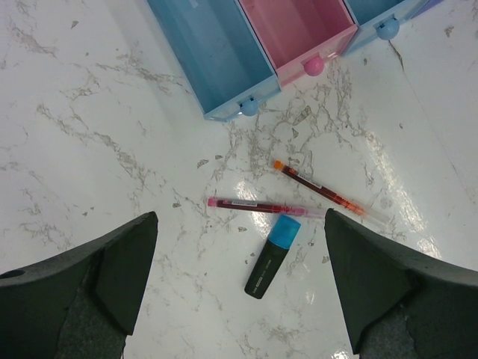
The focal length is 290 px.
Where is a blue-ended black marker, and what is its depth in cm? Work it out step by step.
Position in the image: (281, 237)
Opposite edges: (252, 296), (290, 218)
Size in pixels = √((290 − 252)² + (296 − 218)²) = 87 px
Physical size ≈ 10.5 cm
Depth = focal length × physical size / size in pixels = 290 × 10.5 / 87 = 35.0 cm
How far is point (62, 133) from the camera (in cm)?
37.0
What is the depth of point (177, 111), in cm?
34.6
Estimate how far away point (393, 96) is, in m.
0.311
